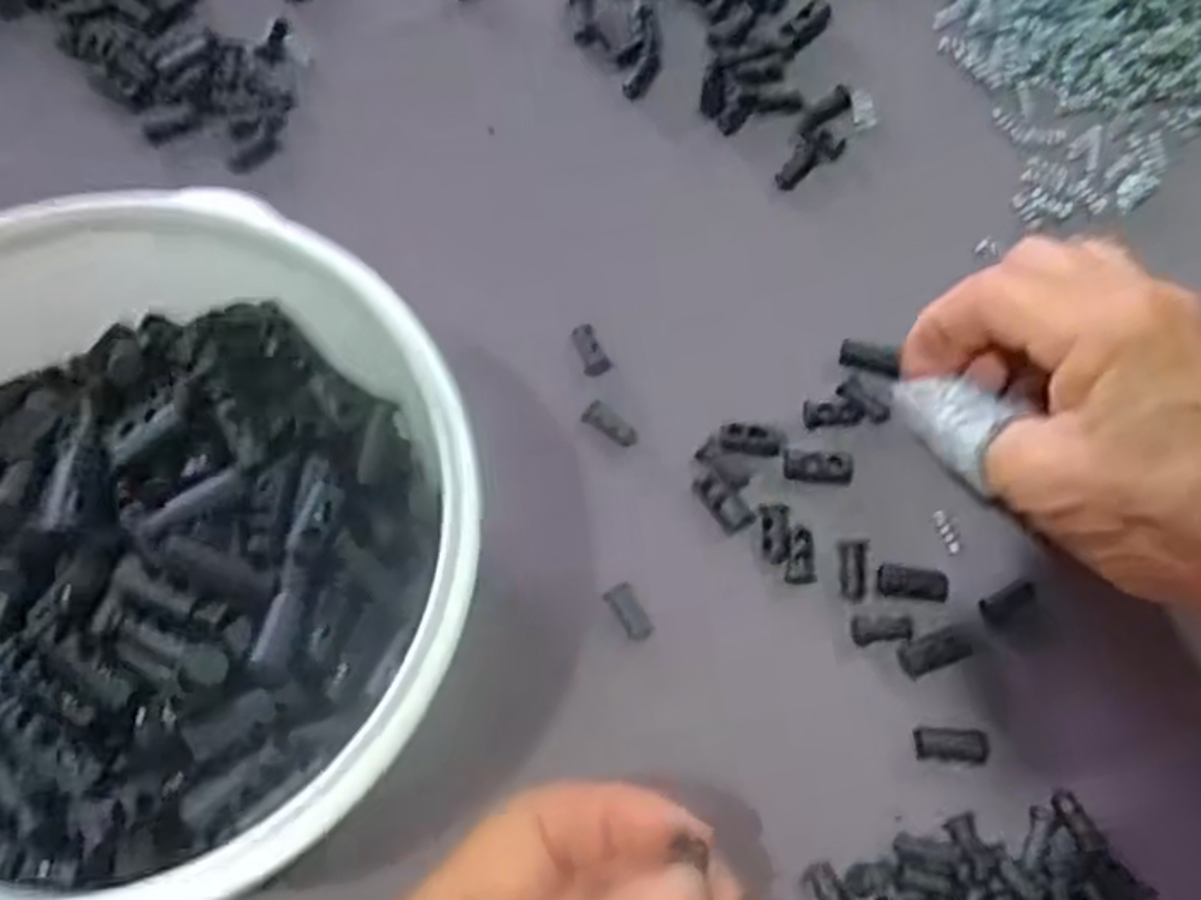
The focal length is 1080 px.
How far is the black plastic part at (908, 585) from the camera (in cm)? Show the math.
Edge pixels: (875, 578), (948, 586)
Physical span ≈ 2.1 cm
Apparent span = √((948 − 875)² + (586 − 578)²) = 73 px
Distance = focal length × physical span ÷ apparent span = 1080 × 2.1 ÷ 73 = 31.1 cm
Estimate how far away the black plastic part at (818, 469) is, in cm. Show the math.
Edge pixels: (783, 465), (853, 468)
Physical span ≈ 2.1 cm
Apparent span = √((853 − 783)² + (468 − 465)²) = 70 px
Distance = focal length × physical span ÷ apparent span = 1080 × 2.1 ÷ 70 = 32.4 cm
